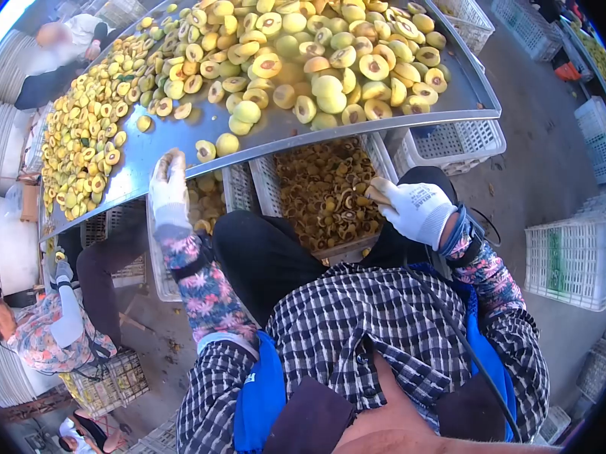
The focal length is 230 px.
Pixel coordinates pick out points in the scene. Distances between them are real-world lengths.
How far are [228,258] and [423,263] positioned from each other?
37.8 cm

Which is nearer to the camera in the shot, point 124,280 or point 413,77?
point 413,77

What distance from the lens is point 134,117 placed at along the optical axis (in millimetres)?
596

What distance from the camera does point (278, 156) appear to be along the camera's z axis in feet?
2.768

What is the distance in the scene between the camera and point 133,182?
0.565 m

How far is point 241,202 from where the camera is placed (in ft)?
2.356

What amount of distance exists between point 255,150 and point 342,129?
175 mm

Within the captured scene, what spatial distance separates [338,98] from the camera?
40.3 centimetres

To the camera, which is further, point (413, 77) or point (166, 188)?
point (413, 77)

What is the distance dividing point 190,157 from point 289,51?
13.99 inches

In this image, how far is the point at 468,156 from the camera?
1.707ft

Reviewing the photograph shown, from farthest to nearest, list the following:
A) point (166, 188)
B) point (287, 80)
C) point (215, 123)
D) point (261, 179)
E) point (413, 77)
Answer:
point (261, 179) > point (215, 123) > point (287, 80) > point (413, 77) > point (166, 188)

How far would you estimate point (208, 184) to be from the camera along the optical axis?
2.669 feet

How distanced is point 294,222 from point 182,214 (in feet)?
1.411

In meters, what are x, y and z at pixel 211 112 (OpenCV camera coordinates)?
(-0.235, -0.296, 0.515)

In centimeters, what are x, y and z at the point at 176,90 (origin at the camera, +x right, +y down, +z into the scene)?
(-35.4, -38.3, 50.2)

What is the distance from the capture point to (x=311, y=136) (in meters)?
0.423

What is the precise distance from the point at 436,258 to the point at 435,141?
22.37 inches

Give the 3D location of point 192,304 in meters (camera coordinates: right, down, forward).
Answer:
(-0.170, 0.123, 0.320)

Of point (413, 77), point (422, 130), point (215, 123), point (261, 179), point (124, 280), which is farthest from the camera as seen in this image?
point (124, 280)

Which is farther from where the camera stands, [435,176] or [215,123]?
[215,123]

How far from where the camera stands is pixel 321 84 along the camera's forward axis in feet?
1.268

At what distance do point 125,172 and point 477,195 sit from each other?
1.242 meters
